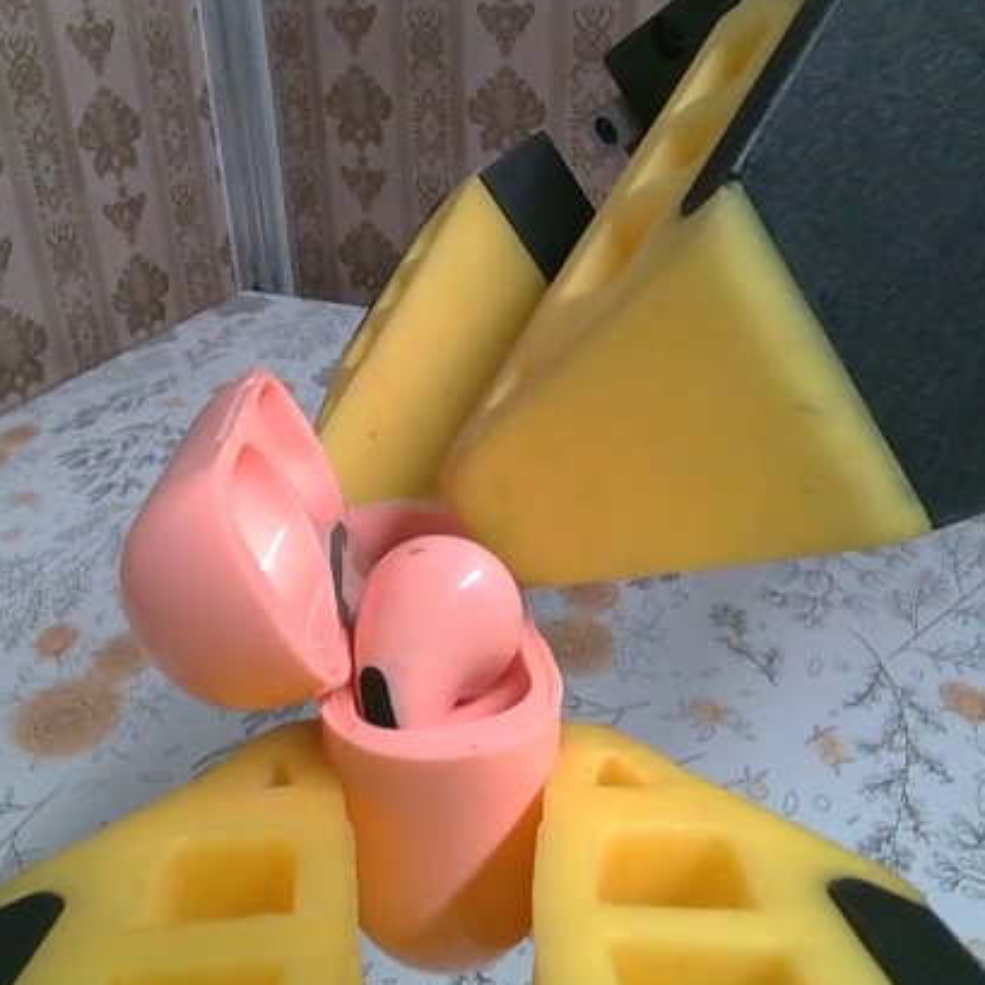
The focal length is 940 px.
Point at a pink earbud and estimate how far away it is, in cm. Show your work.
Position in the image: (444, 622)
Edges: (355, 632), (523, 632)
Span in the image = 523 - 355 = 168 px
Physical span ≈ 1.5 cm
Depth = focal length · physical span / span in the image = 940 · 1.5 / 168 = 8.4 cm
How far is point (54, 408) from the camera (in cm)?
67.4
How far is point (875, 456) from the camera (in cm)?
7.8
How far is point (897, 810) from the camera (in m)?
0.34
